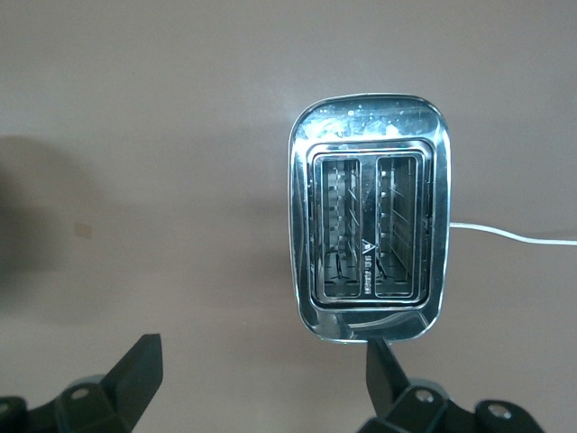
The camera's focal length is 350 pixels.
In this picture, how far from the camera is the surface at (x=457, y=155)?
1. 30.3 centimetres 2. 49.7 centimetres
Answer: 2.
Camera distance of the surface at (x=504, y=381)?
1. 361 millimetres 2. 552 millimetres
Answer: 2.
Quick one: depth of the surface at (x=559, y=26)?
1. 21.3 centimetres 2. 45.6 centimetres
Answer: 2.
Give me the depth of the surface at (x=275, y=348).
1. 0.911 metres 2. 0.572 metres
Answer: 2.
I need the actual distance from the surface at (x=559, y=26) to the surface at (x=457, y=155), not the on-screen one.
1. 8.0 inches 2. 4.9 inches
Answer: 1.
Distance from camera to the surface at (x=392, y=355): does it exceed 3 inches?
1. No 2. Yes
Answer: 2.
